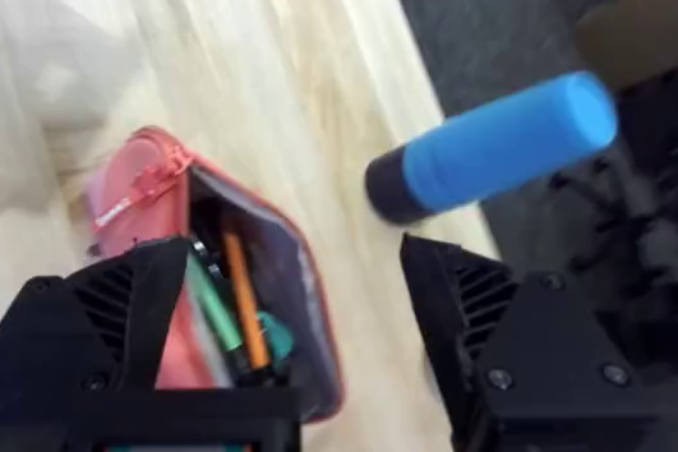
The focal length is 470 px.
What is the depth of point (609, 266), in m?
2.119
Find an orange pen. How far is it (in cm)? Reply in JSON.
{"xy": [243, 299], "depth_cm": 31.7}
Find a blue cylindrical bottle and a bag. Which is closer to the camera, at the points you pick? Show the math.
Blue cylindrical bottle: at (492, 146), depth ≈ 33.9 cm
Bag: at (141, 210), depth ≈ 26.4 cm
Compare the depths: 26.4 < 33.9
Closer to the camera: bag
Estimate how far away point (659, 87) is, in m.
2.442
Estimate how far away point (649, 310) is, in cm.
216.0
